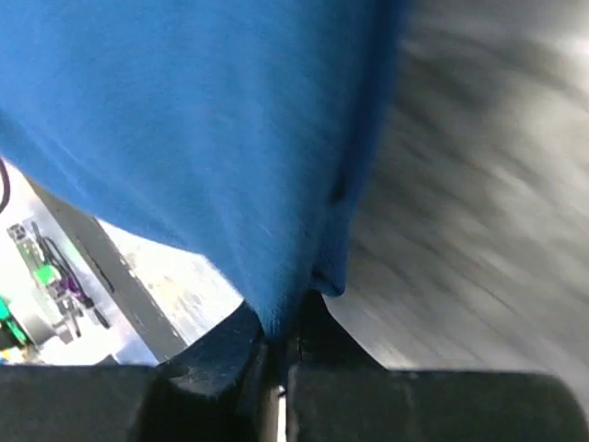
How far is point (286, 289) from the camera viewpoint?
11.2cm

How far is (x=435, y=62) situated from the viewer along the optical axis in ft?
0.263

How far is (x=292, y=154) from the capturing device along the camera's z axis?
9.5cm

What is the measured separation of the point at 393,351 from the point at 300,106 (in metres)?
0.080

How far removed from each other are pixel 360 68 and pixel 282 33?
0.049ft

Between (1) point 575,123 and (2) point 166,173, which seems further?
(2) point 166,173

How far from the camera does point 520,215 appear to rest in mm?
84

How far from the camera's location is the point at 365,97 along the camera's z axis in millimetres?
92

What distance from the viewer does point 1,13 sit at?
14.3 centimetres

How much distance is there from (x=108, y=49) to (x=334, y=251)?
7.4cm

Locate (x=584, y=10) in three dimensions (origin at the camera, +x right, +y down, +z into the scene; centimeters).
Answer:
(3.6, -2.6, 6.0)

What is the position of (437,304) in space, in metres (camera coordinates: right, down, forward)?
(0.033, 0.019, 0.113)

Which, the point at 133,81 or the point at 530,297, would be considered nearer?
the point at 530,297

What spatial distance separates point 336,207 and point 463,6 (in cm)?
5.2

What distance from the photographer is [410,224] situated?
0.106m

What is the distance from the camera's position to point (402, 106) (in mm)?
91

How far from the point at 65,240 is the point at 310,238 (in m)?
0.446

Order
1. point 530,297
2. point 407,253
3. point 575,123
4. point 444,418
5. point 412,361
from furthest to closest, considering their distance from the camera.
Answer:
point 412,361, point 407,253, point 530,297, point 575,123, point 444,418

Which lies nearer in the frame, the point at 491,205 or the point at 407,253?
the point at 491,205

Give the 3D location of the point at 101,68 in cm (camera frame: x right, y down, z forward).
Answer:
(-4.8, -3.8, 12.4)

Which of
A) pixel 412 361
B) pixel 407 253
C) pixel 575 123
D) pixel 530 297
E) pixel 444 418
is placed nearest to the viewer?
pixel 444 418

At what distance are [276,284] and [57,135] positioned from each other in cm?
8.7

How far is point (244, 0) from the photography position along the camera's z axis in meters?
0.087
